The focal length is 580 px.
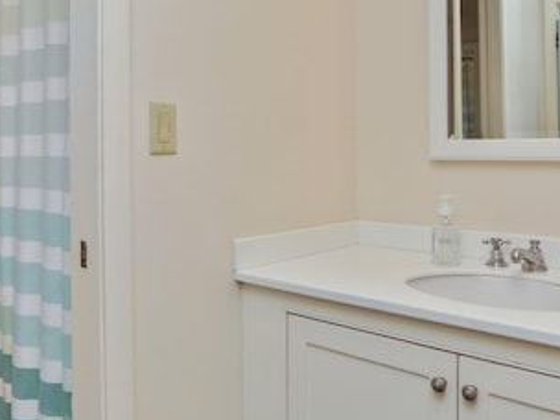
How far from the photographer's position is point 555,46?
4.62 ft

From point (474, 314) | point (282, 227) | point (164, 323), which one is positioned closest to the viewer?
point (474, 314)

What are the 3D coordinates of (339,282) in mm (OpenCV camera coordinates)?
(132, 157, 1305)

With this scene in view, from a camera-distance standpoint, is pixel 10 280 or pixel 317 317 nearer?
pixel 317 317

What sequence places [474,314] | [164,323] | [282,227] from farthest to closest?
[282,227], [164,323], [474,314]

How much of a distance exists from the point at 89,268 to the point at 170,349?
0.26 meters

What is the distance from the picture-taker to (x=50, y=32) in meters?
1.47

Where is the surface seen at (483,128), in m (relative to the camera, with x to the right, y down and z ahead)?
(0.54, -0.22, 1.54)

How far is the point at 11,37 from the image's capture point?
1594 millimetres

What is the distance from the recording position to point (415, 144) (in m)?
1.66

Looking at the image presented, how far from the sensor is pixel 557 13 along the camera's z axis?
4.57 feet

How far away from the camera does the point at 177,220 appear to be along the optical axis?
4.19 feet

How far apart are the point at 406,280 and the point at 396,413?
30 centimetres

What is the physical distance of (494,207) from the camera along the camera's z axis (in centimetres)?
155

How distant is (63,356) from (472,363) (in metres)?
1.05

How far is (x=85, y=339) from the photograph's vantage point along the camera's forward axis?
1217mm

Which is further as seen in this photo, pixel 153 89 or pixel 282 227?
pixel 282 227

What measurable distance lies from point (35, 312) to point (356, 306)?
3.01ft

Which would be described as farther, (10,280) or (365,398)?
(10,280)

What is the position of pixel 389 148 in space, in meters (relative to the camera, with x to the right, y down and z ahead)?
(0.32, -0.19, 1.72)

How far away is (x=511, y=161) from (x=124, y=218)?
3.22ft

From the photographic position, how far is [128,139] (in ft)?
3.82

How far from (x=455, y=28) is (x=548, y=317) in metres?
0.85
